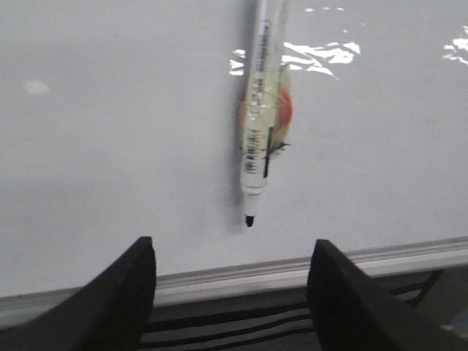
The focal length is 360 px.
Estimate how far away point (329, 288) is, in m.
0.096
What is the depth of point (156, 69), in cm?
19.6
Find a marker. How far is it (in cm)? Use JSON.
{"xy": [262, 98], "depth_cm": 18.2}
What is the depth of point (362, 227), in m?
0.232
